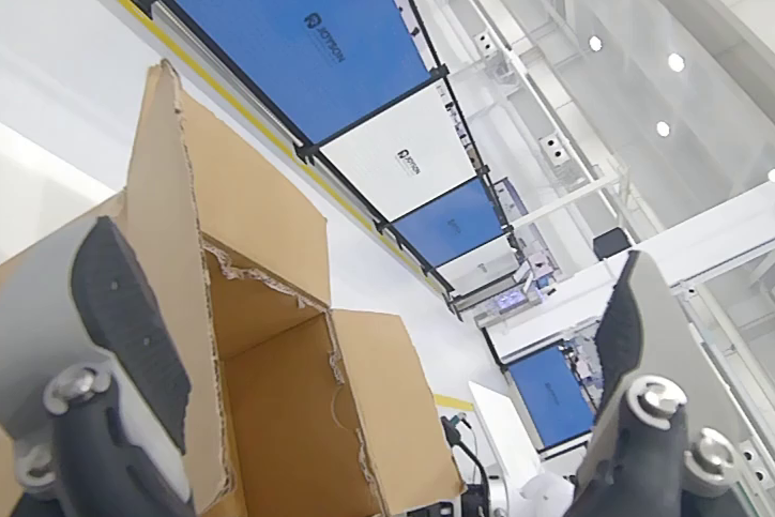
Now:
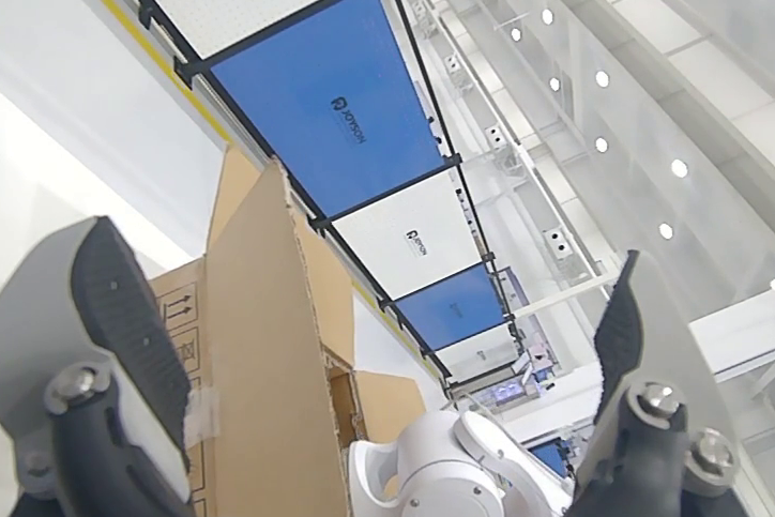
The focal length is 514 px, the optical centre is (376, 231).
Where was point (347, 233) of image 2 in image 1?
[336, 158]
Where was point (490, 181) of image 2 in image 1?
[483, 91]
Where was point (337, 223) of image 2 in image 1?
[325, 148]
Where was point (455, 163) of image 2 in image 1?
[442, 75]
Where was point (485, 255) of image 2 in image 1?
[480, 168]
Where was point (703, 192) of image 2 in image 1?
[701, 85]
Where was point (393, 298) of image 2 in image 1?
[390, 219]
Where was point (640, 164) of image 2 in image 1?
[636, 61]
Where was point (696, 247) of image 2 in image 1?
[693, 143]
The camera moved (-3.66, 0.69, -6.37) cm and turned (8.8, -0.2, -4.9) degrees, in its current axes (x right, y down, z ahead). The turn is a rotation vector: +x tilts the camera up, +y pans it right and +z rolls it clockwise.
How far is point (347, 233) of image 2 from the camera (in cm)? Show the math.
In image 1: (336, 158)
Lens distortion: small
With the camera's turn undone = (336, 158) rotated by (-8.8, 0.2, 4.9) degrees = (341, 234)
Shift in x = 341 - 347 = -6 px, too small to triangulate
Estimated depth: about 376.3 cm
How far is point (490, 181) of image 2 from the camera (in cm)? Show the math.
In image 1: (483, 91)
Lens distortion: small
With the camera's turn undone = (483, 91) rotated by (-8.8, 0.2, 4.9) degrees = (490, 182)
Shift in y = 182 - 181 = 1 px, too small to triangulate
Estimated depth: about 1005.0 cm
